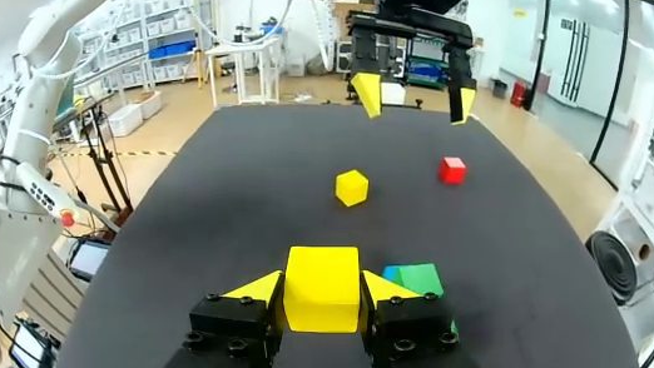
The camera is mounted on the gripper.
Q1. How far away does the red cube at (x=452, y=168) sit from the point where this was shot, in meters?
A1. Approx. 0.370 m.

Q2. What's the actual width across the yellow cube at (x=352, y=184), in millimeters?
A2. Approx. 43 mm.

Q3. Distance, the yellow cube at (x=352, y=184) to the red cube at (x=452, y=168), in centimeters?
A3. Approx. 16.4 cm.

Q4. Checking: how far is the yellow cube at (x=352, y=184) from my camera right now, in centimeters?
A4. Approx. 32.6 cm.

